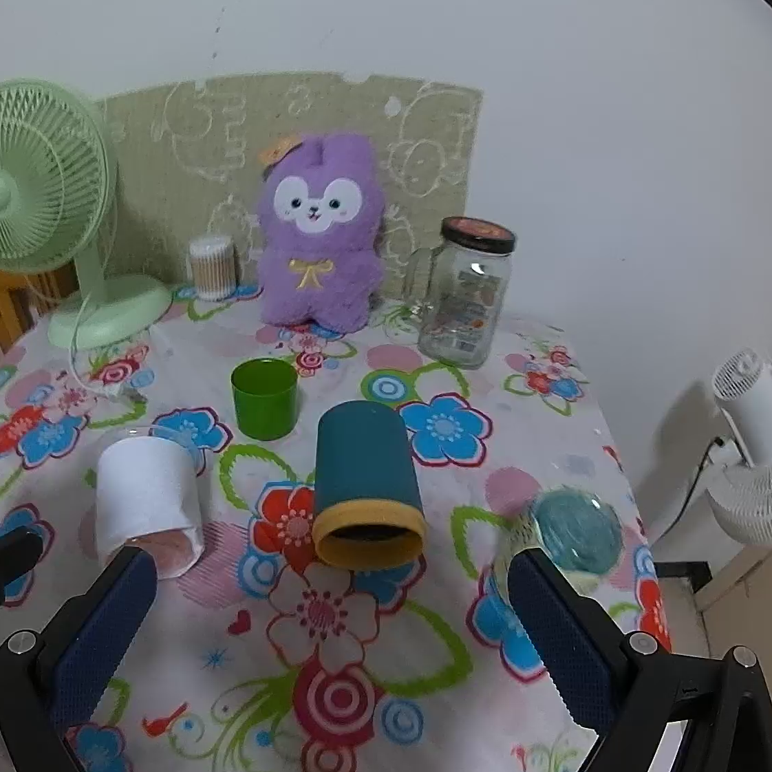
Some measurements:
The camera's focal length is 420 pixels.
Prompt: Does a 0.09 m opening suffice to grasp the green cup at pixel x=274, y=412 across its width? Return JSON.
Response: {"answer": true}

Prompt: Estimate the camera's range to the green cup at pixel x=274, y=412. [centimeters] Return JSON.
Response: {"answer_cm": 31.7}

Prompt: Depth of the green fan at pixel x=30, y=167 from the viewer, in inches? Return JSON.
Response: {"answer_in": 9.8}

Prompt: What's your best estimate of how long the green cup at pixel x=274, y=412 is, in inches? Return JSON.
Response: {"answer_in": 2.7}

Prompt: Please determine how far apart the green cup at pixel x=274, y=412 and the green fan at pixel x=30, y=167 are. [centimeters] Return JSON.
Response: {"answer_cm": 32.1}

